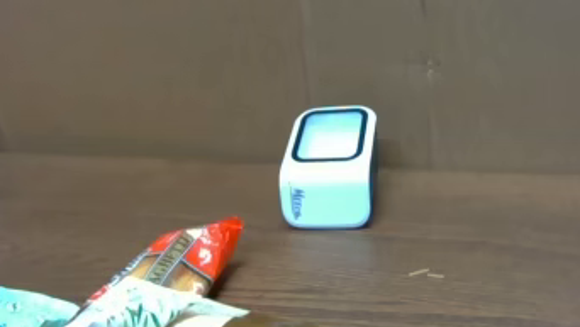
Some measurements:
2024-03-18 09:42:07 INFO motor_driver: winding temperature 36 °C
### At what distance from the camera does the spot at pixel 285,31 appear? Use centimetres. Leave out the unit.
66.5

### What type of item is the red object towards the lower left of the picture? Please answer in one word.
Packet

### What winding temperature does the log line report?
The log line reports a winding temperature of 36 °C.

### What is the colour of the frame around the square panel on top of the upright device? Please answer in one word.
Black

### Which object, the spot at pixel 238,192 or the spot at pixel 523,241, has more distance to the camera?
spot at pixel 238,192

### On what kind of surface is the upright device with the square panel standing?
A brown wooden surface

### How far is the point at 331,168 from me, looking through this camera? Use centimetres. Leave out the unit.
52.5

